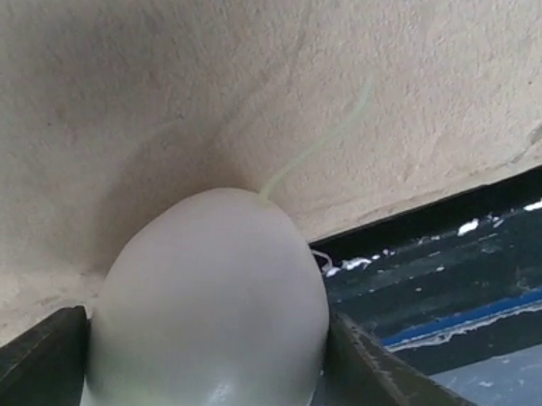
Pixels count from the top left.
Q: How far are the surface at column 363, row 235 and the white radish at column 200, row 357 from each other? No need to be exact. Spell it out.
A: Seven centimetres.
Q: Find the distance between the surface at column 137, row 315 and the camera. No need to be exact. Spell it out.
A: Twelve centimetres.
Q: Which is at less depth: the surface at column 509, row 325 or the white radish at column 200, row 357?
A: The white radish at column 200, row 357.
Q: Looking at this photo, what's the depth of the surface at column 363, row 235? No need to be exact. Spell it out.
A: Seventeen centimetres.
Q: Which sits in front relative to the camera, the surface at column 507, row 385 or the surface at column 335, row 16?
A: The surface at column 335, row 16.
Q: If you stretched a string from the surface at column 509, row 325 straight to the surface at column 507, row 385, how long would it be? No need to be exact. Spell it out.
A: Eight centimetres.
